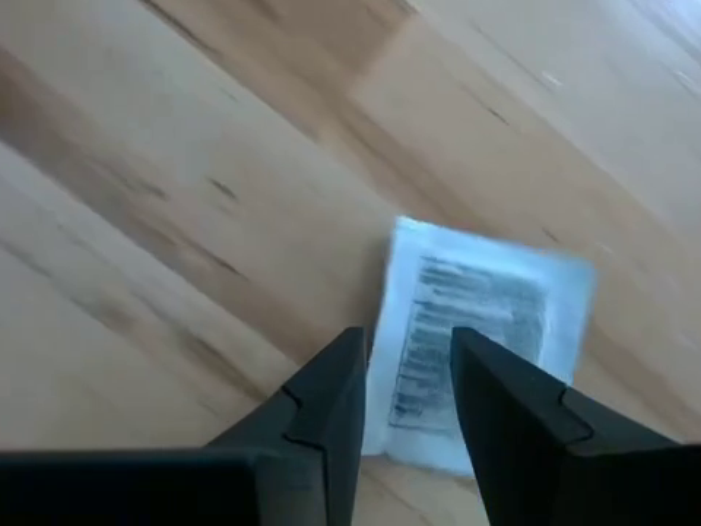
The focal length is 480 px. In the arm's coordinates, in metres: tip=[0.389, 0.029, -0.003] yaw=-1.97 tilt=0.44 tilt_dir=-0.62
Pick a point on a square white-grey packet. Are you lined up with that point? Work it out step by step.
Square white-grey packet: pixel (492, 316)
Where the gripper would land: (412, 341)
Offset right in the image ≈ 0.021 m
Offset up in the image ≈ 0.005 m
Image right, in the arm's axes = (cos(yaw), sin(yaw)) = (cos(-1.97), sin(-1.97)) = (-0.389, -0.921)
Image up, in the arm's axes = (-sin(yaw), cos(yaw)) = (0.921, -0.389)
Move = offset right × image right + offset up × image up = 0.021 × (-0.389, -0.921) + 0.005 × (0.921, -0.389) = (-0.004, -0.021) m
Goal = tip + move = (0.389, 0.029) + (-0.004, -0.021) = (0.385, 0.008) m
Distance to move = √((-0.004)² + (-0.021)²) = 0.021 m
Lined up (within 0.02 m)? 0.021 ≥ 0.02, so no
